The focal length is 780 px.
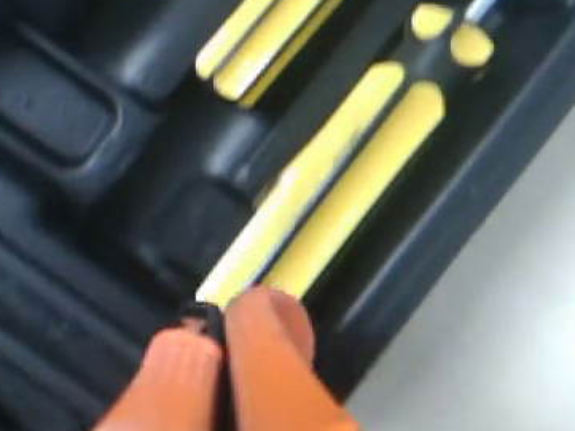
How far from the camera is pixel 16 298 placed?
0.450 feet

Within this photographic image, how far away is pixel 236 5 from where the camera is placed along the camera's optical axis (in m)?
0.150

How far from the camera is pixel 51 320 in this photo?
138 millimetres

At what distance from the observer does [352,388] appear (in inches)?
5.69

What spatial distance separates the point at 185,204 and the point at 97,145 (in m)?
0.021

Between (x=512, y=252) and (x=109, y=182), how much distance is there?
87 millimetres

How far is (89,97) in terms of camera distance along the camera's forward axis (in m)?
0.155

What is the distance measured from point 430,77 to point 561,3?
0.028 m

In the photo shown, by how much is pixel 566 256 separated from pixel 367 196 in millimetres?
54

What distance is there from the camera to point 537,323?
0.175m

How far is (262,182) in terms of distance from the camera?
15.2 cm

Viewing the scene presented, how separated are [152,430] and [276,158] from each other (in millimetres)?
80

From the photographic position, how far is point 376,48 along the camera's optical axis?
6.10 inches

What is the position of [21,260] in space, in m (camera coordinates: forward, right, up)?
(0.138, -0.047, -0.008)

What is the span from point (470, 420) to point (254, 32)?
0.093m

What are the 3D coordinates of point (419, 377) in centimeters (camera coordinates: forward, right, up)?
(17.3, 2.8, -3.4)

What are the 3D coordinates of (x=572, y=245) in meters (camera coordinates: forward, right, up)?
(0.175, 0.061, -0.006)

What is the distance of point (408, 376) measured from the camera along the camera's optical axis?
0.173 m
